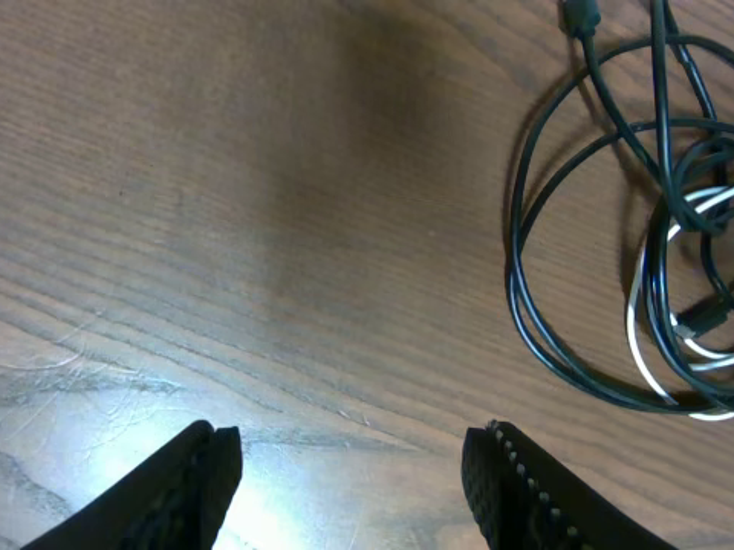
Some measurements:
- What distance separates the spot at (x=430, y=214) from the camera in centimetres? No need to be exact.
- In camera coordinates, the spot at (x=430, y=214) has a depth of 23 centimeters.
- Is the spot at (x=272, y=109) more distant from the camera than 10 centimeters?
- Yes
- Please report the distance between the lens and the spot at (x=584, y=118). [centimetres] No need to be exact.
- The spot at (x=584, y=118) is at a depth of 25 centimeters.
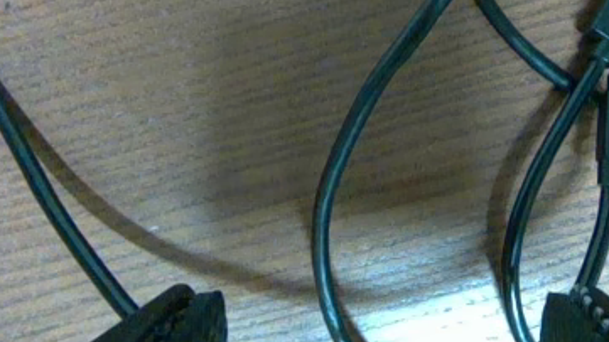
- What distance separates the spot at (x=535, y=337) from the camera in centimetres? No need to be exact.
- In camera coordinates, the spot at (x=535, y=337) has a depth of 15 centimeters.
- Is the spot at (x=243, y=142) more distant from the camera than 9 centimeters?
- Yes
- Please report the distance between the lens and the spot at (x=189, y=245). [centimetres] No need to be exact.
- The spot at (x=189, y=245) is at a depth of 16 centimeters.
